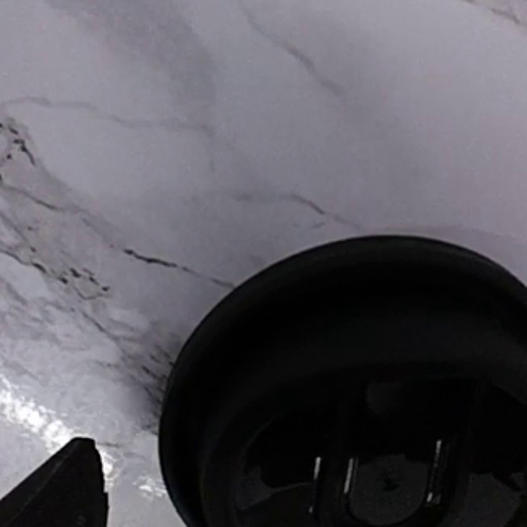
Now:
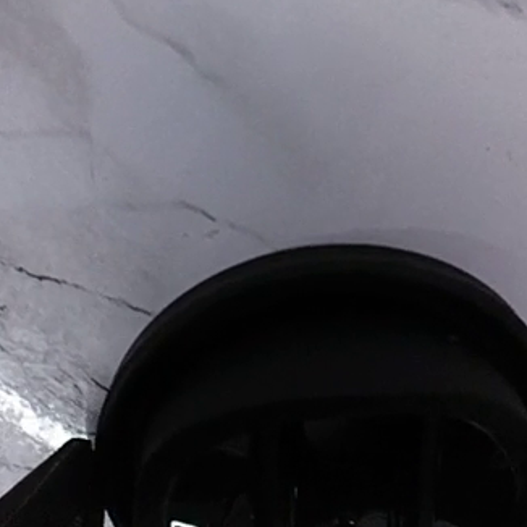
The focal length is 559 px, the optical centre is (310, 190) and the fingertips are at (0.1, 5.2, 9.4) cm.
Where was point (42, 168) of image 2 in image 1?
[161, 158]
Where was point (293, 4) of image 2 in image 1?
[403, 27]
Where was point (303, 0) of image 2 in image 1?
[411, 25]
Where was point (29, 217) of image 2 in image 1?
[143, 203]
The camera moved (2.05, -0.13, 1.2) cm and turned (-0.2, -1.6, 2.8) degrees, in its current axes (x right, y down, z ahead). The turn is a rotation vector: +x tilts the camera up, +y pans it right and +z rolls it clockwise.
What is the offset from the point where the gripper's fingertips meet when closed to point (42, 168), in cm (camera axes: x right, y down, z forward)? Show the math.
Match in image 1: (161, 158)
Lens distortion: too large to triangulate
Estimated depth ~ 8.5 cm
Right of the camera ~ -4.4 cm
Down from the camera ~ -0.4 cm
From the fingertips = (right, down, depth) - fingertips = (-4.4, -0.4, 8.5) - (0.1, 5.2, 9.4) = (-4.5, -5.6, -0.9) cm
Would the fingertips close on that exact spot? no
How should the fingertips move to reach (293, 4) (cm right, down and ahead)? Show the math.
Match in image 1: (403, 27)
Lens distortion: small
Without the rotation = (403, 27) rotated by (0.2, 1.6, -2.8) degrees = (411, 19)
Disparity in x = 411 - 293 = 118 px
Pixels from centre = 411 - 310 = 101 px
Depth = (focal length * move right - pixels from centre * move ahead) / disparity = (559 * 2.05 - 101 * 1.2) / 118 = (1145.95 - 121.2) / 118 = 1024.75 / 118 = 8.7 cm
Right of the camera = (x - centre x) * depth / focal length = (293 - 310) * 8.7 / 559 = -0.3 cm
Down from the camera = (y - centre y) * depth / focal length = (4 - 190) * 8.7 / 559 = -2.9 cm
From the fingertips = (right, down, depth) - fingertips = (-0.3, -2.9, 8.7) - (0.1, 5.2, 9.4) = (-0.4, -8.1, -0.7) cm
Would the fingertips close on that exact spot? no
